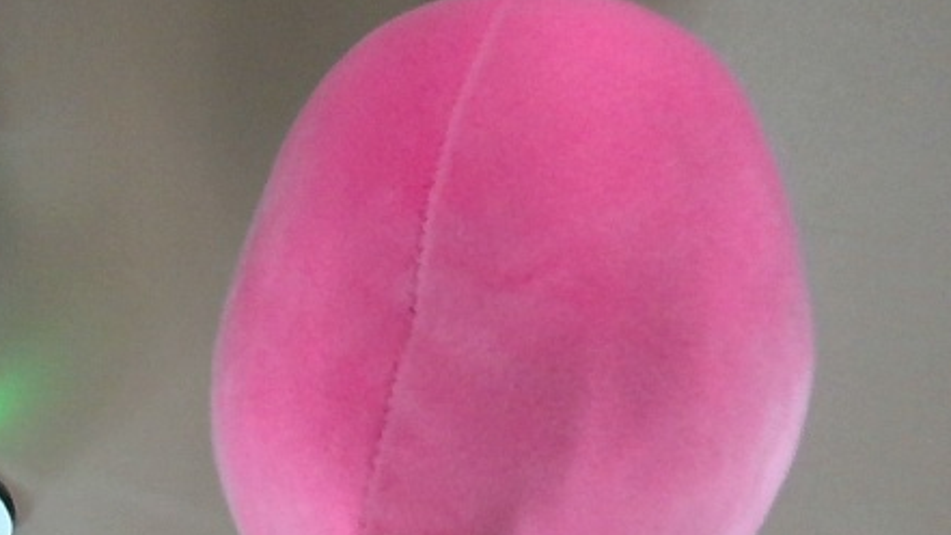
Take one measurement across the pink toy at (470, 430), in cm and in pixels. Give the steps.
Actual size ≈ 17.8 cm
Edges: (229, 496), (810, 339)
Apparent size = √((810 - 229)² + (496 - 339)²) = 602 px
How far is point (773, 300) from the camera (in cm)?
24.4
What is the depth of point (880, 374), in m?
0.481
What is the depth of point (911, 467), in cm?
51.6
